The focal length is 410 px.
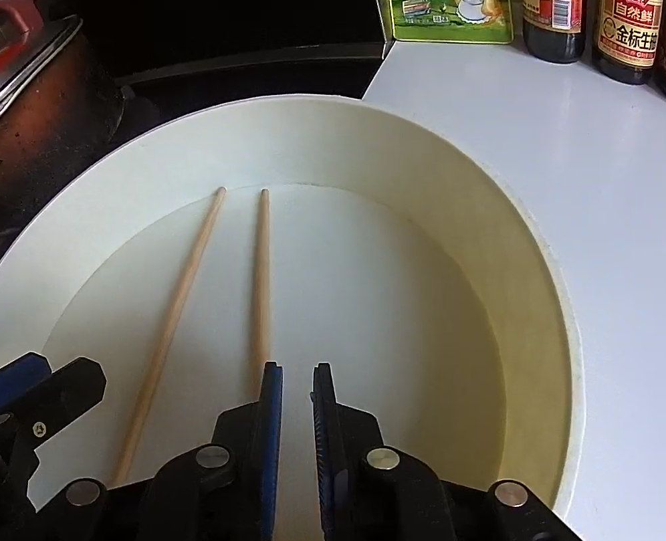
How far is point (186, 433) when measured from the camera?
16.4cm

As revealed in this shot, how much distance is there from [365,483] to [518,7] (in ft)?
1.422

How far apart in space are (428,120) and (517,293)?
0.202 metres

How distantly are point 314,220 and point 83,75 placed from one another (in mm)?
207

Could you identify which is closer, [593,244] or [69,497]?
[69,497]

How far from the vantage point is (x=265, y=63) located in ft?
1.381

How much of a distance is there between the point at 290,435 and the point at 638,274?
0.673 feet

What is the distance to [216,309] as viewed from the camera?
0.661 feet

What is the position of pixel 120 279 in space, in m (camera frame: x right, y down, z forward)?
(-0.132, 0.005, 0.233)

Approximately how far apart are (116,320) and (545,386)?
0.216 m

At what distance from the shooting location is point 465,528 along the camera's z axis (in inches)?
2.60

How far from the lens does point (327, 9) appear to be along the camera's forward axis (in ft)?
1.155

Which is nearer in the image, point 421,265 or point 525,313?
point 525,313

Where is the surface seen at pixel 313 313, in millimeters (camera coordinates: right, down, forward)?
(-9, 20, 190)

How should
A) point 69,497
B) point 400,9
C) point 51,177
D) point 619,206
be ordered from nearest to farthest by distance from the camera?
point 69,497
point 619,206
point 51,177
point 400,9

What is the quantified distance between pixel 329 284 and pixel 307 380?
0.049 meters

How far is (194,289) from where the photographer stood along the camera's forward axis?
211mm

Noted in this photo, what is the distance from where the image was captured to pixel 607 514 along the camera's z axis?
127 millimetres

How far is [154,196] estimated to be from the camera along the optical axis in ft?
0.796

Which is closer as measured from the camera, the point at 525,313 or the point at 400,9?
the point at 525,313

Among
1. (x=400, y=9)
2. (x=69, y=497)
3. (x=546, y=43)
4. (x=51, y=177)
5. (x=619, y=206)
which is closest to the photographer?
(x=69, y=497)

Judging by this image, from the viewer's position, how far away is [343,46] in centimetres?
38.3

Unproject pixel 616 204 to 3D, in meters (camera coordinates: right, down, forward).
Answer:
(0.183, -0.043, 0.215)
